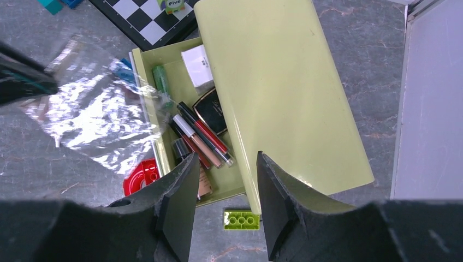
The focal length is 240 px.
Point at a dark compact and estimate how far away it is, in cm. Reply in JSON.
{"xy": [206, 106], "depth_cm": 36.6}
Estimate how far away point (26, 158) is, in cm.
42.2
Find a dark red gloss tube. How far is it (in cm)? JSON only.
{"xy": [188, 114], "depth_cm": 35.5}
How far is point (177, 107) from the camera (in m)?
0.357
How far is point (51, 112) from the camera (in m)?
0.235
